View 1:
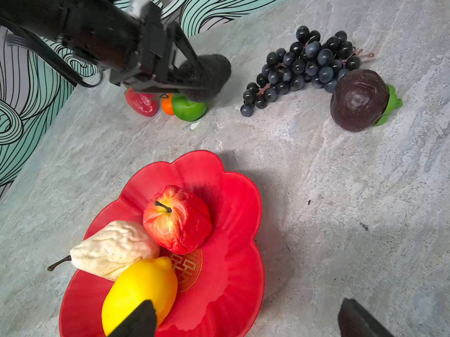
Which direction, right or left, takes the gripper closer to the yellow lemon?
Left
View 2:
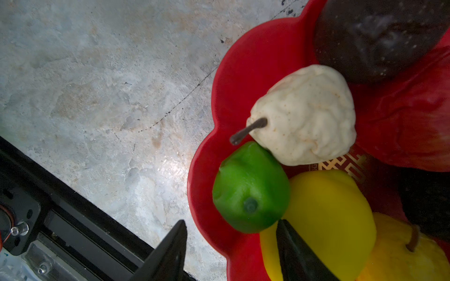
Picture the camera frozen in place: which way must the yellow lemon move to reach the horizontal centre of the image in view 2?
Left
